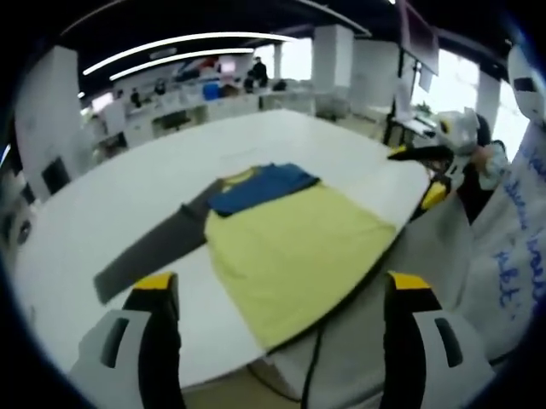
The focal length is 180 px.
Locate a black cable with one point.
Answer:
[311,366]

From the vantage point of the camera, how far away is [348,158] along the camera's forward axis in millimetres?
654

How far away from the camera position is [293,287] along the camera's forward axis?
0.896 ft

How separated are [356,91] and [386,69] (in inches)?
47.64

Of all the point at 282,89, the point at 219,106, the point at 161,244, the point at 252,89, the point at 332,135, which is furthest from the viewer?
the point at 282,89

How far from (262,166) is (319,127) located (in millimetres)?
570

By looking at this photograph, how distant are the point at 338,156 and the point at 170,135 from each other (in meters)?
0.94

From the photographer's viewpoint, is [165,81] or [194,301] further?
[165,81]

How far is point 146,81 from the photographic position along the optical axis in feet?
12.86

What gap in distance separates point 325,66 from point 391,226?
15.174ft

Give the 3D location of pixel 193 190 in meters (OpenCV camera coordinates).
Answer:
(-0.249, -0.026, 0.479)

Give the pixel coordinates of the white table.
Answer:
[128,196]

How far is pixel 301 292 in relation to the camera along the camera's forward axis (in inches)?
10.47

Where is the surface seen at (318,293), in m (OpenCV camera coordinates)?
(0.063, 0.154, 0.264)

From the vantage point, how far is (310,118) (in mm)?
1118

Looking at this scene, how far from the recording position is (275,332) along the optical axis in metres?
0.21

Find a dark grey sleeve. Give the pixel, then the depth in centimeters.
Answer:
(153, 251), 30.7 centimeters

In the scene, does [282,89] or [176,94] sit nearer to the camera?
[176,94]

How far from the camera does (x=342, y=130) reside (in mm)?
937

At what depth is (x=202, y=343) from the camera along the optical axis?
186 millimetres
